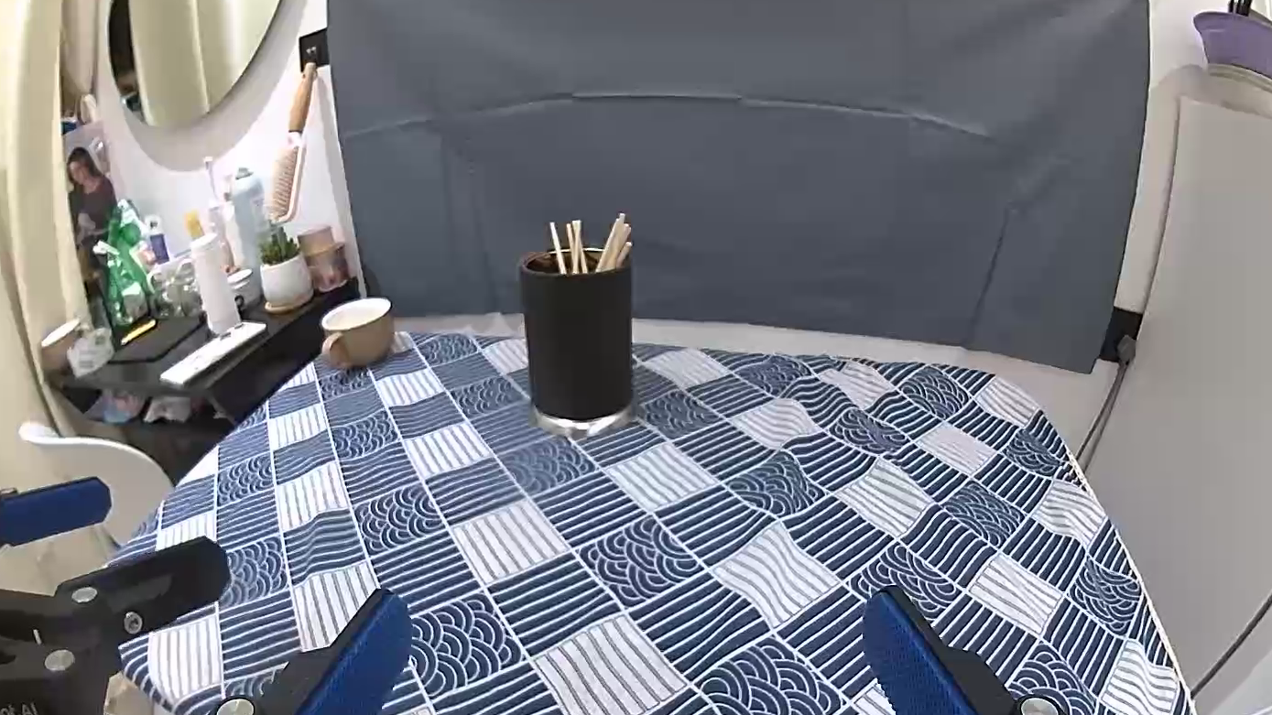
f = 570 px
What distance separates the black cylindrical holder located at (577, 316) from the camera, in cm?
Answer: 49.6 centimeters.
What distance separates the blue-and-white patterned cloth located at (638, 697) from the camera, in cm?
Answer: 32.5 centimeters.
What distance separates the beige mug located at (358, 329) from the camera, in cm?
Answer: 65.2 centimeters.
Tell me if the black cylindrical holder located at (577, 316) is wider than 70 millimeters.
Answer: Yes.
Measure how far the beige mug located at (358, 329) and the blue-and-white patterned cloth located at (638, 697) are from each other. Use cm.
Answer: 56.6 centimeters.
